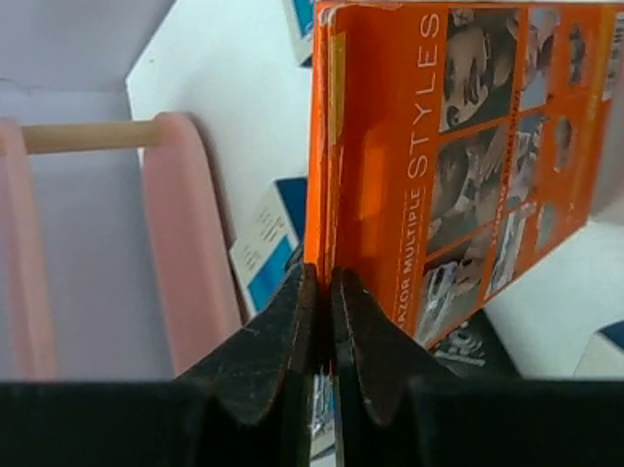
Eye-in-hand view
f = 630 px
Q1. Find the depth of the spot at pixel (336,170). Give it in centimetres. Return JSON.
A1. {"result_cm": 12.7}

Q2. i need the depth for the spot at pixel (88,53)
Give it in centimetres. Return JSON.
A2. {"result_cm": 78.9}

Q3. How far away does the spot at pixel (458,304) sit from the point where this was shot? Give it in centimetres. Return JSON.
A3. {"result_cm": 18.9}

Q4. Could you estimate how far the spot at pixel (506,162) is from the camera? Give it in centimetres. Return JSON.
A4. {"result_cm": 18.8}

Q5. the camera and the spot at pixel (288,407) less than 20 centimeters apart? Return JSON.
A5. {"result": true}

